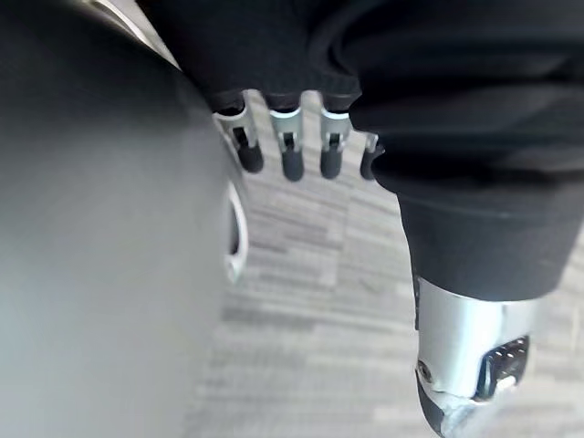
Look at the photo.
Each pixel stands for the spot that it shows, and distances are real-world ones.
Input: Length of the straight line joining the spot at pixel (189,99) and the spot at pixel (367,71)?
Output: It comes to 0.110 m.
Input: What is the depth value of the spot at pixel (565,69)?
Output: Maybe 0.066 m.
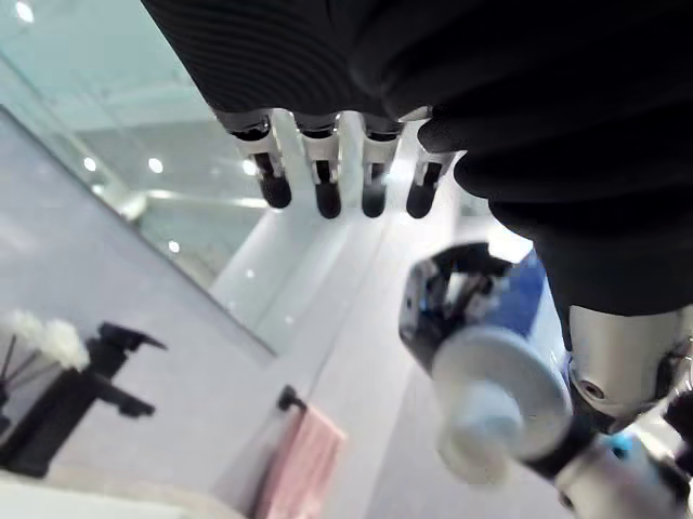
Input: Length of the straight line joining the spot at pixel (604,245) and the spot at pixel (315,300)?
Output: It comes to 0.981 m.
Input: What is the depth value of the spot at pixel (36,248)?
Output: Maybe 0.466 m.
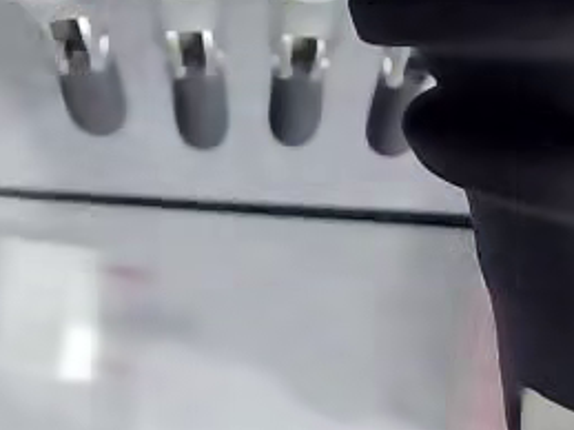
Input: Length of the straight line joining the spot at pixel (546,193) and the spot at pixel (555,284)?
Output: It comes to 0.013 m.
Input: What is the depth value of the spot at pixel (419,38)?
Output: Maybe 0.072 m.
